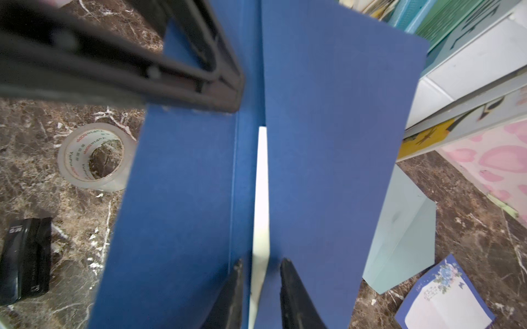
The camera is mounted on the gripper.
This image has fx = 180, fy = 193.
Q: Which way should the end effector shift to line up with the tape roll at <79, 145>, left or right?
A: left
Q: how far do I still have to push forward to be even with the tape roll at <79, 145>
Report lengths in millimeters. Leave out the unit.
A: 211
